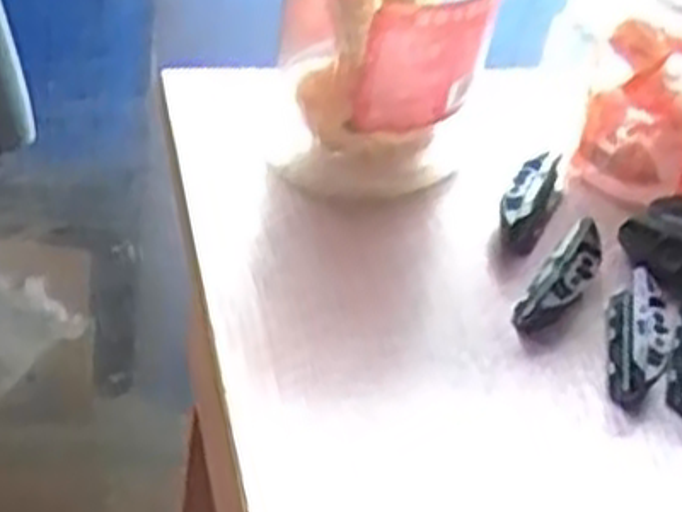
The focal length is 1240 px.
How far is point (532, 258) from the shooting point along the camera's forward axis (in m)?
0.598

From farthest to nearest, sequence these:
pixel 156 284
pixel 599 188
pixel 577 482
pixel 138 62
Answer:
1. pixel 156 284
2. pixel 138 62
3. pixel 599 188
4. pixel 577 482

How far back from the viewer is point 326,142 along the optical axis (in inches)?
23.81

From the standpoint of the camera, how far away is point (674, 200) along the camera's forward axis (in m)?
0.632

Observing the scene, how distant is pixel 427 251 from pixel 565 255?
0.228ft

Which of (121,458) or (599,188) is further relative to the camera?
(121,458)

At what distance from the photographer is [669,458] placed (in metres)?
0.519

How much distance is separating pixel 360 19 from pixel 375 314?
0.130m

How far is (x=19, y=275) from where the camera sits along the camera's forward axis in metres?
1.321

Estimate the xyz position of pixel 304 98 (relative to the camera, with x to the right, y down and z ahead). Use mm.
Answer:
(-18, -78, 615)

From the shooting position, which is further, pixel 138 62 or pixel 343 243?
pixel 138 62

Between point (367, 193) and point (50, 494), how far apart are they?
3.137ft

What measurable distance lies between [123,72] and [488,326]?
0.595 meters

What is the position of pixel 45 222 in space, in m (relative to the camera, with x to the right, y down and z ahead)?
(-0.310, -0.035, 1.291)

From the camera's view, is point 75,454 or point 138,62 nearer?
point 138,62

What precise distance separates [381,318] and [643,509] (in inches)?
5.42

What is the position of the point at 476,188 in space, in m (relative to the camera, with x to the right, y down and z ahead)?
(0.069, -0.034, 0.643)

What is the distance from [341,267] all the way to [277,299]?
4.3 cm

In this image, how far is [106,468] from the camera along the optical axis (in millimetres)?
1409

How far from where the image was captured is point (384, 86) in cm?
56.8

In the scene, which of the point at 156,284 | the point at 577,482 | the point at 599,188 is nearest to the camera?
the point at 577,482

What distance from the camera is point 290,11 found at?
1.932 feet

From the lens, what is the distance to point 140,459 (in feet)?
4.532
